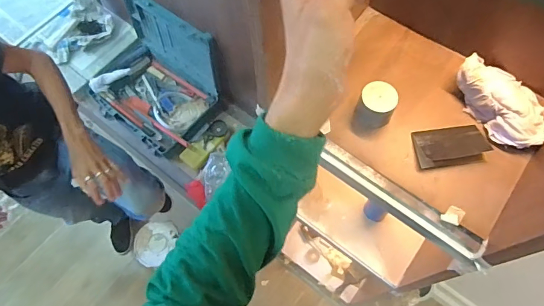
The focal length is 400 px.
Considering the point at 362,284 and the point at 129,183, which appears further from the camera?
the point at 362,284

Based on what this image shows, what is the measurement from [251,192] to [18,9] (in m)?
2.176

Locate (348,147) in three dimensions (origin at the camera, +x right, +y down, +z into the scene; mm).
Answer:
(134, -9, 698)

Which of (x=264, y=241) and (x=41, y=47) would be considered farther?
(x=41, y=47)

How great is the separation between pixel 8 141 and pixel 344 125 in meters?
0.897

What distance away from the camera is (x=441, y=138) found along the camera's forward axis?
0.697 m

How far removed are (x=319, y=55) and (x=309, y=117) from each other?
0.050 m

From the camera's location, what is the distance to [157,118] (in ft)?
5.755

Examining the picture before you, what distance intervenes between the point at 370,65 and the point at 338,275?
1.338 m

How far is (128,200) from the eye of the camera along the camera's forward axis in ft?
3.801

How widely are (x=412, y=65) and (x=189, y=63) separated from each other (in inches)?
46.27

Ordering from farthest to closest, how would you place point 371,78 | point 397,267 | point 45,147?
point 45,147 > point 397,267 > point 371,78

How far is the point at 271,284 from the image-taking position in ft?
6.438

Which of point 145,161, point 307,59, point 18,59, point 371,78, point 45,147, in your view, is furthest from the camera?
point 145,161

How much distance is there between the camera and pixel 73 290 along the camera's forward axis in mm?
2114

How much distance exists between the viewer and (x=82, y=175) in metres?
0.927

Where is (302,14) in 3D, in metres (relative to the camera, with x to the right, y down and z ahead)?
(0.020, -0.093, 0.266)

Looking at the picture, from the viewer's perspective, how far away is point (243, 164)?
12.29 inches

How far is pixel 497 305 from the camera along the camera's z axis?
176.5 cm

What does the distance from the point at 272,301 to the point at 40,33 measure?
1719 mm

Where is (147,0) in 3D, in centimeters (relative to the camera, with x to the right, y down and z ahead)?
(-48.7, -59.9, 156.2)

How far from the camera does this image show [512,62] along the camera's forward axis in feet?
2.408

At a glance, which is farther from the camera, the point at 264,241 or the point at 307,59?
the point at 264,241
